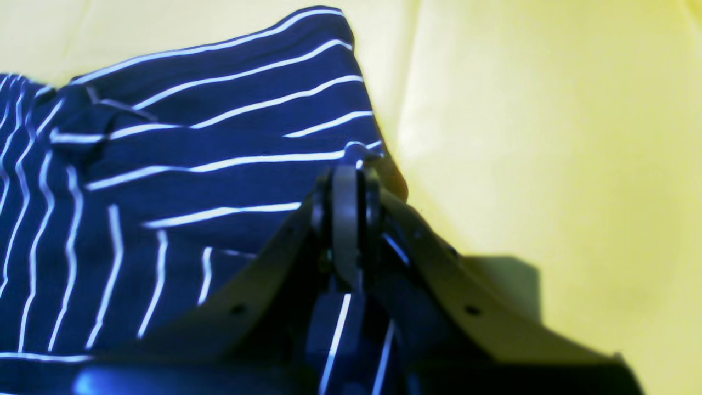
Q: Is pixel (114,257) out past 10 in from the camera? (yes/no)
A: no
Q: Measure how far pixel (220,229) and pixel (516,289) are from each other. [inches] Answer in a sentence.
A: The distance is about 6.2 in.
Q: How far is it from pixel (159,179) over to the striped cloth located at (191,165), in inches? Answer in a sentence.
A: It comes to 0.8 in.
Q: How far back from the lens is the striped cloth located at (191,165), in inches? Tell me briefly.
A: Roughly 6.7 in from the viewpoint.
